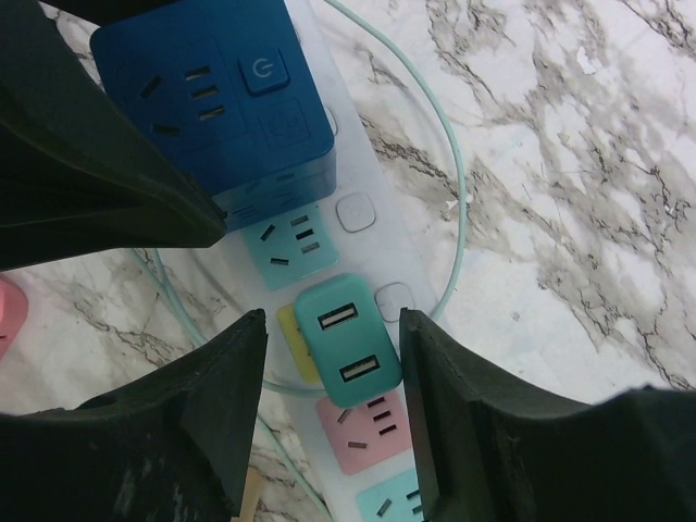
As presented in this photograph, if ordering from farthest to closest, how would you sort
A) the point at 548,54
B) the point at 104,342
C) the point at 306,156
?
the point at 548,54 → the point at 104,342 → the point at 306,156

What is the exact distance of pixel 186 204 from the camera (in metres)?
0.104

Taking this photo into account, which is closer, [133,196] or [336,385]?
[133,196]

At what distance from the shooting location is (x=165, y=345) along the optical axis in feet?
0.674

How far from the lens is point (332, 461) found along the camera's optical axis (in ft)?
0.597

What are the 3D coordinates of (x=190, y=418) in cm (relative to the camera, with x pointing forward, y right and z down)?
(7.9, -3.0, 2.9)

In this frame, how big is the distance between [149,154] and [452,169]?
16.2 centimetres

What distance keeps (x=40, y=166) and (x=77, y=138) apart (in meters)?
0.020

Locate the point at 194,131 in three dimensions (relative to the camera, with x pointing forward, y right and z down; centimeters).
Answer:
(12.2, -4.5, -3.8)

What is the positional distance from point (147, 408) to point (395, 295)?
129 mm

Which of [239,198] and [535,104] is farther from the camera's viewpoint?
[535,104]

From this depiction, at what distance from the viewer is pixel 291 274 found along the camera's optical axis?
0.595 ft

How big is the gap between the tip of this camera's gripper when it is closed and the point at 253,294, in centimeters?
5.4

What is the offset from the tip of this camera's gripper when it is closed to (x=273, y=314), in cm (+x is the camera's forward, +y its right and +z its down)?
(3.6, -2.8, 0.3)

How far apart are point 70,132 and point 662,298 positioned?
0.859 feet

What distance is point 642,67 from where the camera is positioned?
227mm

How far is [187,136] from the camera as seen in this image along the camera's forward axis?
122 millimetres

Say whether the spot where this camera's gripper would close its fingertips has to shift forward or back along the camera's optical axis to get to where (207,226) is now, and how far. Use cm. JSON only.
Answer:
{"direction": "back", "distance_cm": 3.0}

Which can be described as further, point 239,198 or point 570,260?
point 570,260

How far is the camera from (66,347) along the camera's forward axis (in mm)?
203

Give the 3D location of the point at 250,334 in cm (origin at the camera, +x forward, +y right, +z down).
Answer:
(12.5, -3.0, 2.1)

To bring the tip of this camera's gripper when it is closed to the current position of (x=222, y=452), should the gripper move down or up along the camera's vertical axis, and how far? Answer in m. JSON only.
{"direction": "down", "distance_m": 0.024}

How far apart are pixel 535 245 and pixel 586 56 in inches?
4.21

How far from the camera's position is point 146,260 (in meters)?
0.207

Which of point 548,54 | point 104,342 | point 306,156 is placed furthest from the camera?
point 548,54

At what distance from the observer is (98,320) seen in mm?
204
